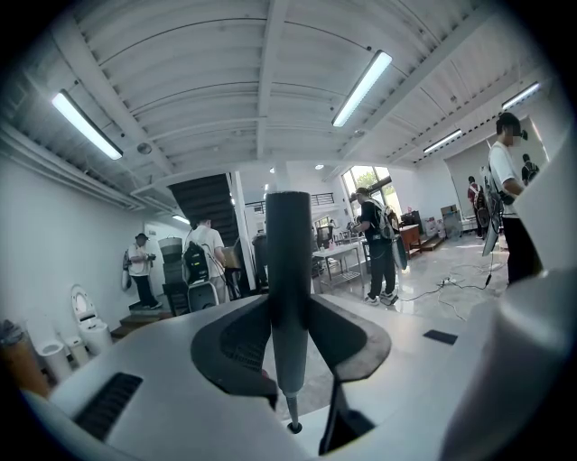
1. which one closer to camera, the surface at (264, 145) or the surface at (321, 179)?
The surface at (264, 145)
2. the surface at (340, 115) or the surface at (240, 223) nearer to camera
The surface at (340, 115)
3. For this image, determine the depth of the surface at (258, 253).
3.6m
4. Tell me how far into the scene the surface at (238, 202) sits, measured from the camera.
3.7m
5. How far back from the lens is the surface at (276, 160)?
3.7m
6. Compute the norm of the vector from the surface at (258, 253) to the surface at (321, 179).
6.5m
